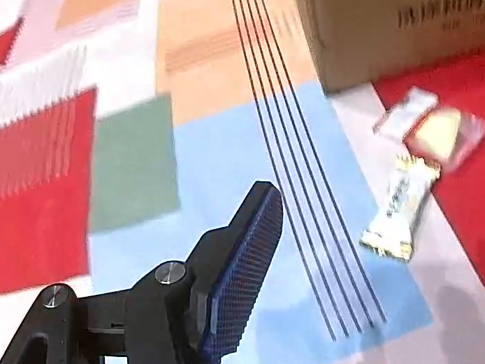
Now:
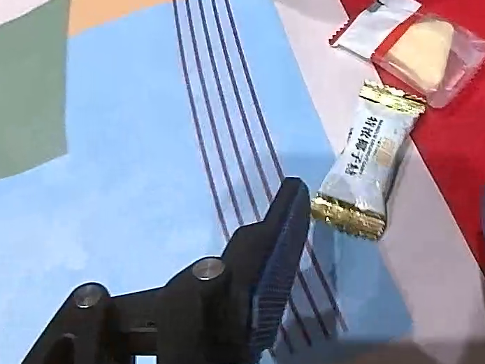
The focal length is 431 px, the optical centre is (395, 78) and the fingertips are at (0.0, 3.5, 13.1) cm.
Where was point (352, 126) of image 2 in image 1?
[389, 187]
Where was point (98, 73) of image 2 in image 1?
[201, 155]
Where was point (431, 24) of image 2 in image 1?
[445, 112]
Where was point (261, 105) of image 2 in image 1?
[326, 176]
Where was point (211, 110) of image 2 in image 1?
[291, 181]
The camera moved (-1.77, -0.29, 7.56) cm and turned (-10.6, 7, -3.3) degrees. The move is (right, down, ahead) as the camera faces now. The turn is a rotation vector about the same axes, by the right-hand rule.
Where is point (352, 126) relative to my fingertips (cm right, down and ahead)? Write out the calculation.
Match in image 1: (389, 187)
Lens distortion: too large to triangulate
Depth by eye ~ 15.9 cm
Right of the camera = (x - centre x) * depth / focal length = (352 - 395) * 15.9 / 431 = -1.6 cm
Down from the camera = (y - centre y) * depth / focal length = (126 - 78) * 15.9 / 431 = 1.8 cm
Offset = (right, down, depth) - fingertips = (-1.6, 1.8, 15.9) - (0.0, 3.5, 13.1) = (-1.6, -1.7, 2.8) cm
Between the fingers? no
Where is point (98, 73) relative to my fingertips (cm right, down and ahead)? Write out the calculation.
Match in image 1: (201, 155)
Lens distortion: too large to triangulate
Depth by eye ~ 16.7 cm
Right of the camera ~ -13.9 cm
Down from the camera ~ -0.2 cm
Offset = (right, down, depth) - fingertips = (-13.9, -0.2, 16.7) - (0.0, 3.5, 13.1) = (-13.9, -3.7, 3.6) cm
Between the fingers? no
